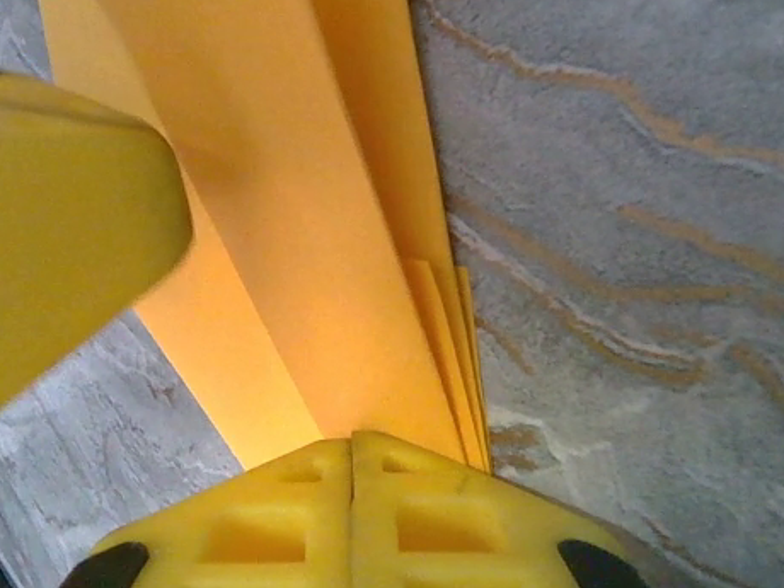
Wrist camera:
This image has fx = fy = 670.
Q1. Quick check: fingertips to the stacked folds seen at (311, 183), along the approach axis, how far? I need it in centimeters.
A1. 0.8 cm or so.

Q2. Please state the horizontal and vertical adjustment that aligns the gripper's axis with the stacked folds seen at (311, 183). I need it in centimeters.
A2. Shift 0.5 cm to the left and 4.0 cm up.

